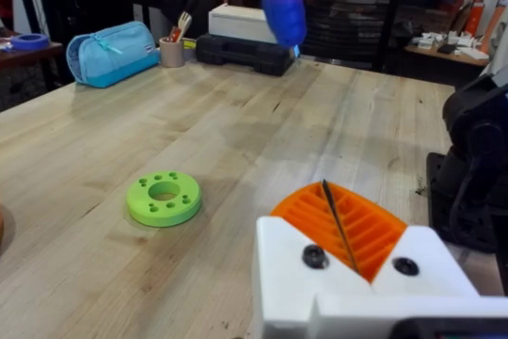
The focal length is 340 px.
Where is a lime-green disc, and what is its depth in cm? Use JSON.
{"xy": [165, 193], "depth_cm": 43.2}
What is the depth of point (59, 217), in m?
0.397
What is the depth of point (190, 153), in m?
0.523
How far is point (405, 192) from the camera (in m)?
0.471
